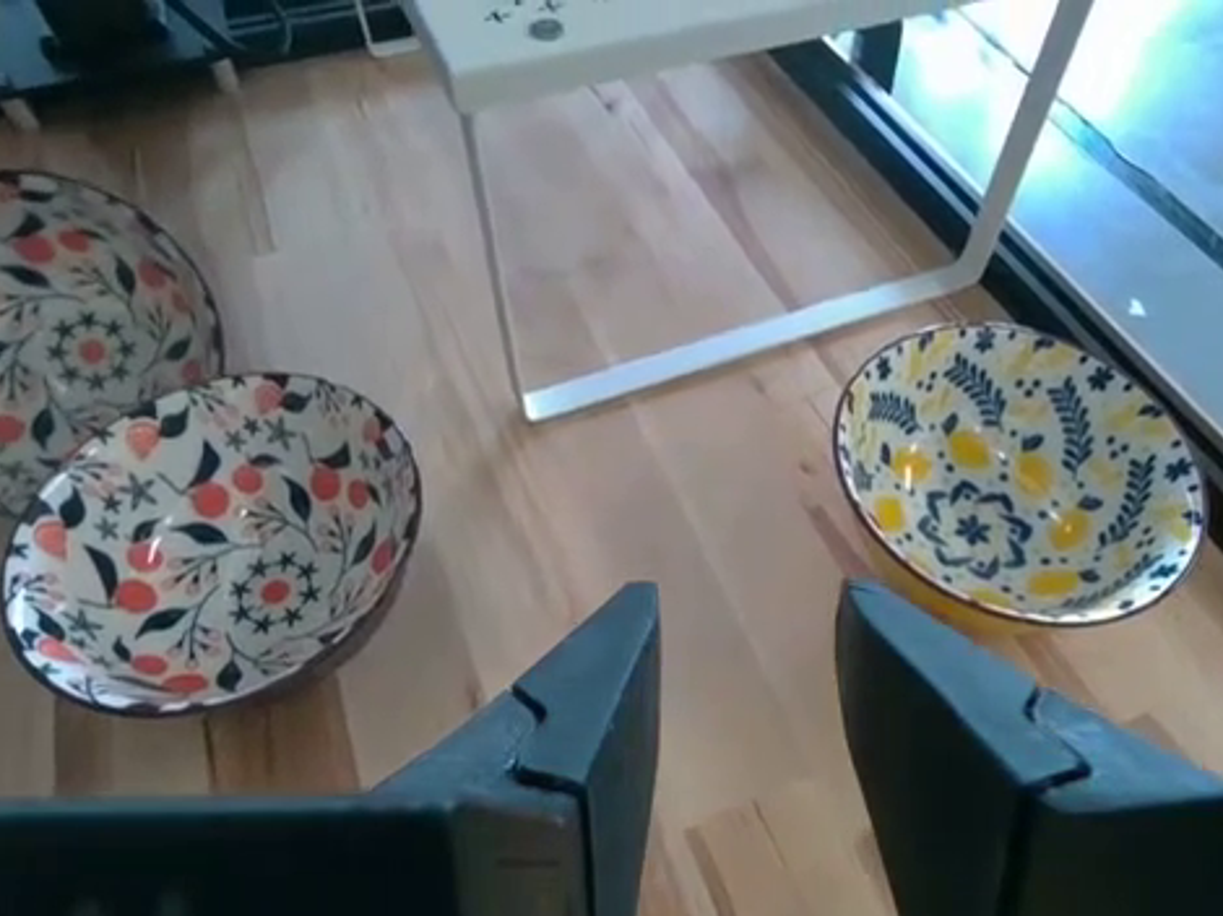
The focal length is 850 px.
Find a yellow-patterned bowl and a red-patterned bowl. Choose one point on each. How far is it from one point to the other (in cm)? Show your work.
Yellow-patterned bowl: pixel (1021, 485), depth ≈ 31.9 cm
Red-patterned bowl: pixel (219, 532), depth ≈ 29.1 cm
Difference across the image ≈ 28.9 cm
Depth difference = 31.9 − 29.1 = 2.8 cm
Straight-line distance = √(difference across the image² + depth difference²) = √(28.9² + 2.8²) = 29.0 cm
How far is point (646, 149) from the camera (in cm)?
46.0
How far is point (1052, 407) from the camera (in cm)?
31.4
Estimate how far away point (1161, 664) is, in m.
0.294
